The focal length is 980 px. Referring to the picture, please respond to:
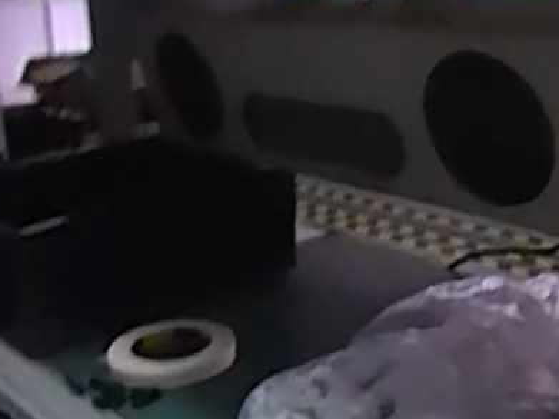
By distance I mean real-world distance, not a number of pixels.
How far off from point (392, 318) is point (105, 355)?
313 millimetres

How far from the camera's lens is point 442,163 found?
786 millimetres

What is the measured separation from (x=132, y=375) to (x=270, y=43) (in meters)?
0.319

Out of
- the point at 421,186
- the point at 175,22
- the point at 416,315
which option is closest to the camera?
the point at 416,315

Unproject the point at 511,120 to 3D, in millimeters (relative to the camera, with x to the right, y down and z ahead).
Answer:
(159, -61, 678)

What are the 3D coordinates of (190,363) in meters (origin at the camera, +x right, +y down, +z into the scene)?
(-0.079, 0.137, 0.873)

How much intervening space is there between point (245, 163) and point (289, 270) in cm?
13.8

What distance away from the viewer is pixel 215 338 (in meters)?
0.920

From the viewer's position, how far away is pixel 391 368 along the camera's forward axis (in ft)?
2.242

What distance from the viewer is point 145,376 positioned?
87.1 cm

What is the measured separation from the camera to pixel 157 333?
949 mm

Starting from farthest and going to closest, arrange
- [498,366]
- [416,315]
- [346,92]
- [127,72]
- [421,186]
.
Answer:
[127,72], [346,92], [421,186], [416,315], [498,366]

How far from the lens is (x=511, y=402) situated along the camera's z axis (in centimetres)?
66.0

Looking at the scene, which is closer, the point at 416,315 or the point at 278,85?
the point at 416,315

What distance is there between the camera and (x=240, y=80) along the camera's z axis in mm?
942

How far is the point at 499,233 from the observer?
1.127 meters

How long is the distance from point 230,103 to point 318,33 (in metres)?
0.240

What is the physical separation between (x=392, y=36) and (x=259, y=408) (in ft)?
1.044

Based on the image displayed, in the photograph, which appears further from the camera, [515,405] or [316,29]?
[316,29]

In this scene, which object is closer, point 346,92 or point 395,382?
point 395,382

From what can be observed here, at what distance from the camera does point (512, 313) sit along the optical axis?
2.233 feet

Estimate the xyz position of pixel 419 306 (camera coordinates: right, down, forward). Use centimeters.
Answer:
(10.4, 7.2, 73.4)

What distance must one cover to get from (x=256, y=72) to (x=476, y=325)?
1.133 feet
